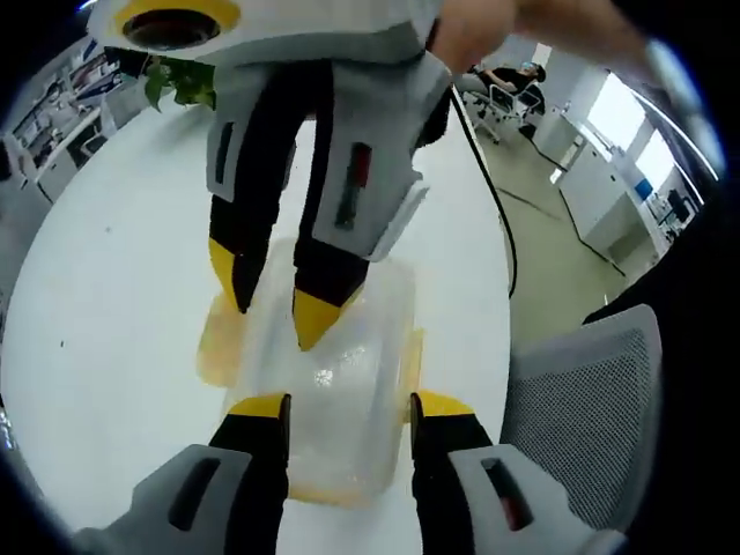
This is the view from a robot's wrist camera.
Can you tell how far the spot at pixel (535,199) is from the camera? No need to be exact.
172 cm

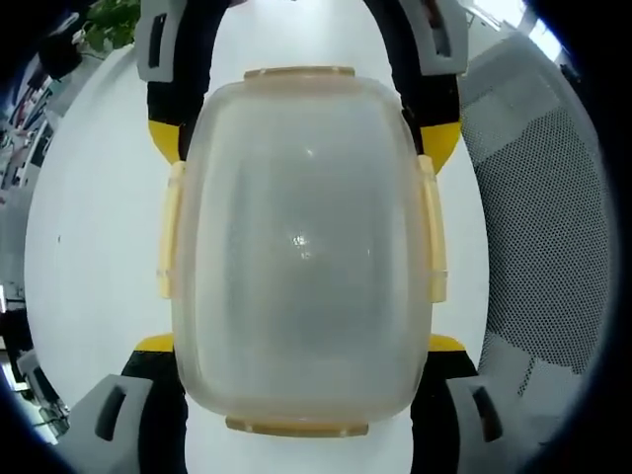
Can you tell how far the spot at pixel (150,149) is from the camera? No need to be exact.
17 cm

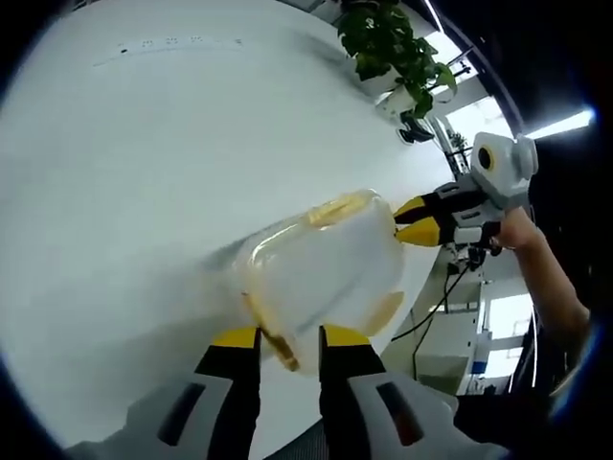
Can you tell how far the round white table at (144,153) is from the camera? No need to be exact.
14 cm

